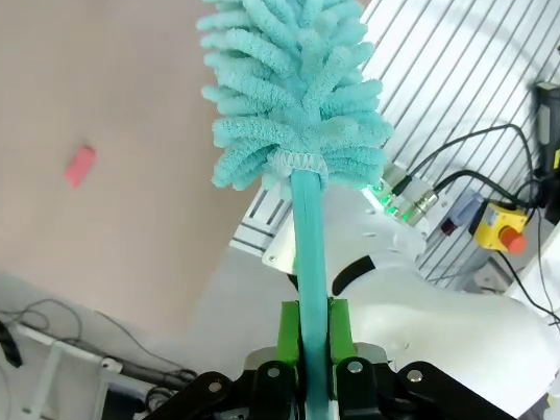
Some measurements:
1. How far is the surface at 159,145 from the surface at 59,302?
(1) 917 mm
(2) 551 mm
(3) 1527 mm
3
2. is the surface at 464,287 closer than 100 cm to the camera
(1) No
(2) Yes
2
